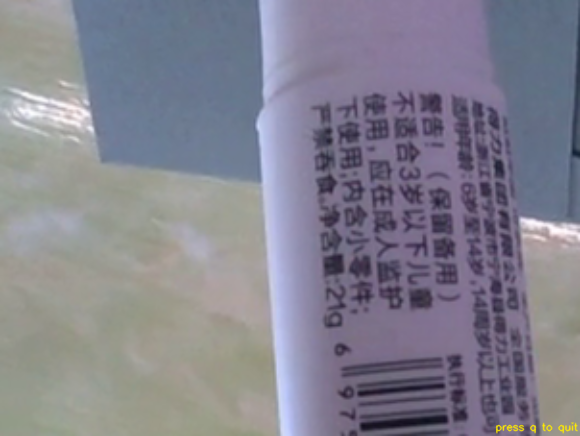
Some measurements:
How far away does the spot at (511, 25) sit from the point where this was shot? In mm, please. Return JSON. {"answer_mm": 147}
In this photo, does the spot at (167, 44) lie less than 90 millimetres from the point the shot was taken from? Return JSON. {"answer": false}
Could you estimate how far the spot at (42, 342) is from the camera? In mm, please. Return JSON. {"answer_mm": 223}
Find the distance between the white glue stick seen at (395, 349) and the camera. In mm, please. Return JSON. {"answer_mm": 72}
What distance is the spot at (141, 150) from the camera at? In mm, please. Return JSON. {"answer_mm": 182}
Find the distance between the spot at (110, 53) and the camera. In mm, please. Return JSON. {"answer_mm": 172}
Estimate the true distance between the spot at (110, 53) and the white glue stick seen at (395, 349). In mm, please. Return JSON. {"answer_mm": 117}
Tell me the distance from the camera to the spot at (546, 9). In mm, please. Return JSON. {"answer_mm": 143}
